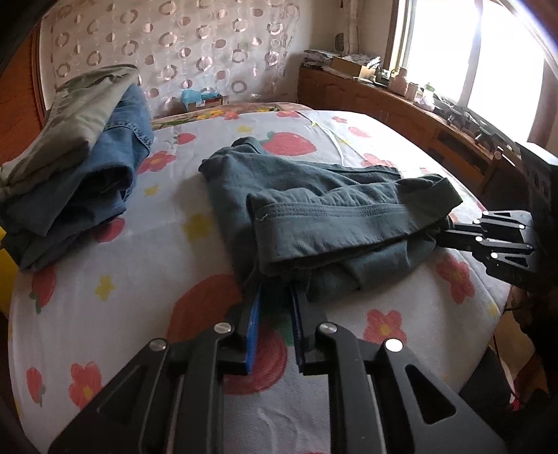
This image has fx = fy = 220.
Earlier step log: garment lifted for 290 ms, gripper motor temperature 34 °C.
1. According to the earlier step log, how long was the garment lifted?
The garment was lifted for 290 ms.
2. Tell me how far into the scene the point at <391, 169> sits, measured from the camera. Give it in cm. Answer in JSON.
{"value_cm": 22.3}
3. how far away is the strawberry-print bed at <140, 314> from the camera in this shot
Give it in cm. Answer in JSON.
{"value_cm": 11.2}
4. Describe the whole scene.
A dark grey garment lies loosely folded on a white sheet printed with red fruit and flowers, with black gripper parts in the foreground and at the right. A stack of folded clothes sits on the left. Behind are a pale panel with ring shapes, a wooden ledge holding small items, and a bright window.
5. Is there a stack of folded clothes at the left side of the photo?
Yes, there is.
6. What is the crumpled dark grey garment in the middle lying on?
A white sheet with a red fruit and flower print
